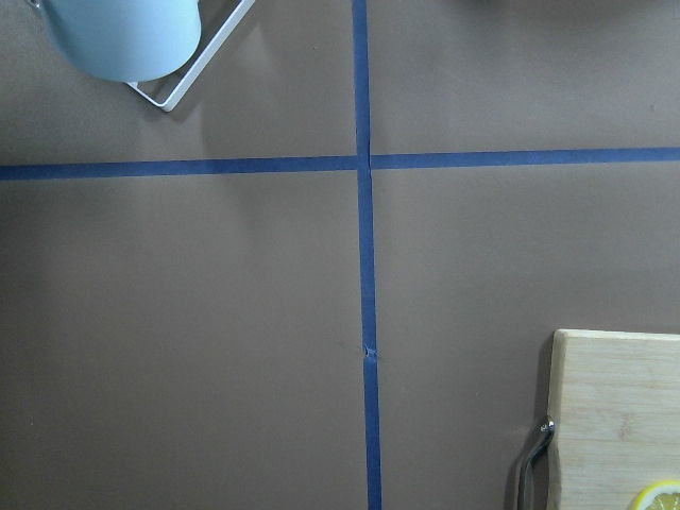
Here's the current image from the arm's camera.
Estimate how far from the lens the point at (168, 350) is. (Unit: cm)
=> 34.5
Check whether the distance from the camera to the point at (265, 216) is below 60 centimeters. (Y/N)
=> Y
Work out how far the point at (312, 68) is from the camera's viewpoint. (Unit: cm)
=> 33.9
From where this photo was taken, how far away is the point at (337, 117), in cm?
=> 34.1
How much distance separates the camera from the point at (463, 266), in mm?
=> 348
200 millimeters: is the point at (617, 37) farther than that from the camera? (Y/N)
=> Y
